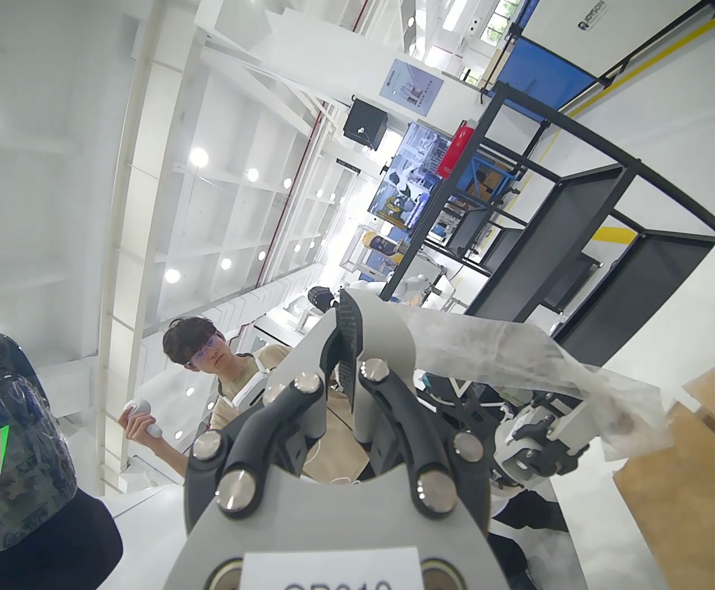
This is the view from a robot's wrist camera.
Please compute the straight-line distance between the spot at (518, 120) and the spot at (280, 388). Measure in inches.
Approximately 176.1 in.
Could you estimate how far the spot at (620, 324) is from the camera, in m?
Approximately 0.785 m.
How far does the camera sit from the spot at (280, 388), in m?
Approximately 0.084 m.
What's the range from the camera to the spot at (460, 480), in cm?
Approximately 6.3 cm.
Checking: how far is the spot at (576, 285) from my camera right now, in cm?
Approximately 152.2 cm.
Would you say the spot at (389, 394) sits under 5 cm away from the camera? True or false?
False.
